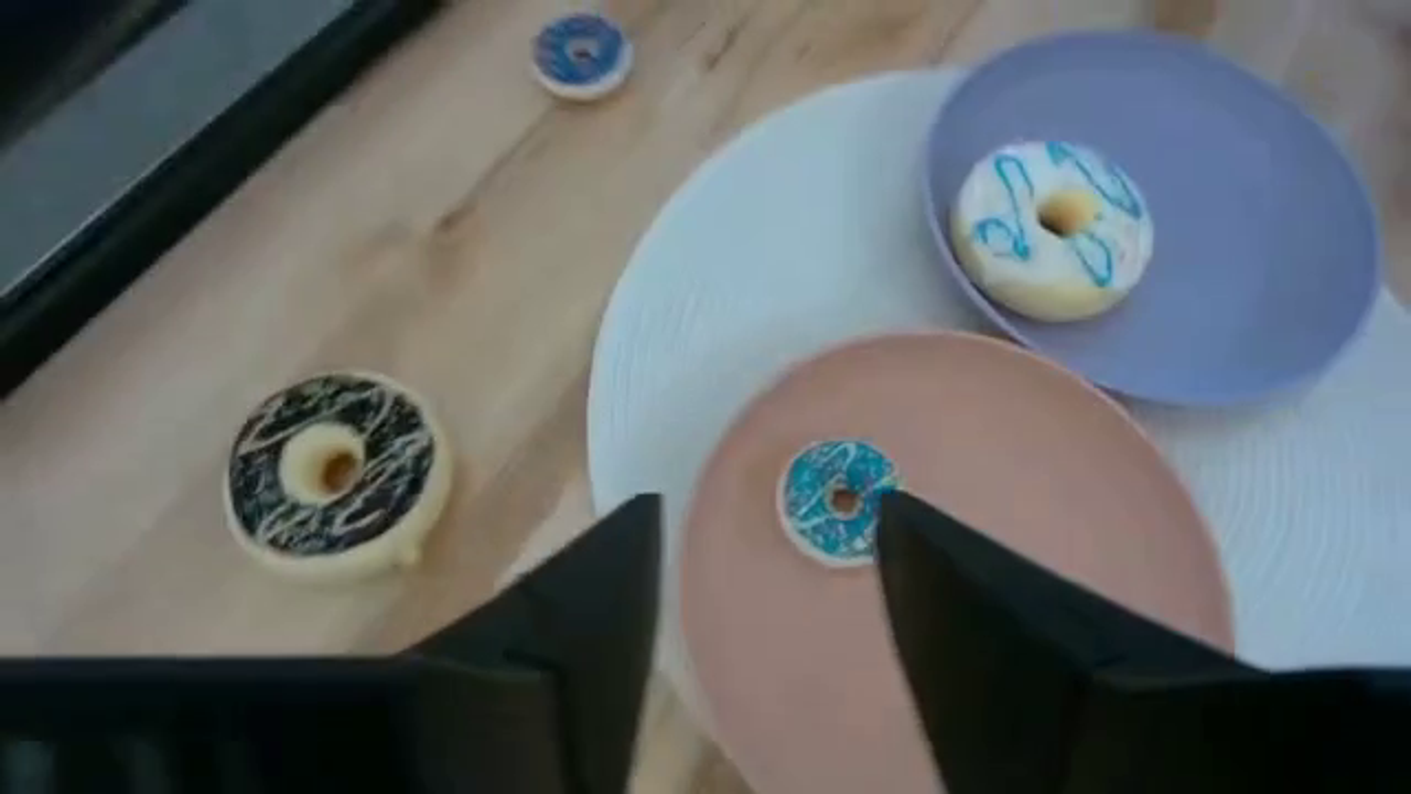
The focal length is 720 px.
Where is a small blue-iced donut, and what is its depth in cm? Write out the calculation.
Position in the image: (834, 481)
Edges: (813, 556), (854, 439)
Span in pixels = sqrt((854 - 813)^2 + (556 - 439)^2) = 124 px
Actual span ≈ 4.6 cm
Depth = focal length * actual span / span in pixels = 720 * 4.6 / 124 = 26.7 cm
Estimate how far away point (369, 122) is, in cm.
34.4
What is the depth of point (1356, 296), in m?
0.294
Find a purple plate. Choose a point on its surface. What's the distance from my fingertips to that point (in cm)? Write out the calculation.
Where the fingertips would meet: at (777, 529), depth ≈ 11.0 cm
Purple plate: at (1242, 316), depth ≈ 30.4 cm
Ahead = object depth - fingertip depth = 30.4 - 11.0 = 19.4 cm
Right of the fingertips ≈ 21.8 cm
Down from the fingertips ≈ -5.7 cm
Straight-line distance = sqrt(ahead^2 + right^2 + down^2) = sqrt(19.4^2 + 21.8^2 + (-5.7)^2) = 29.7 cm
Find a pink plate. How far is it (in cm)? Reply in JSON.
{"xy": [1017, 448], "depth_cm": 28.1}
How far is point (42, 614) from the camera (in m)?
0.264
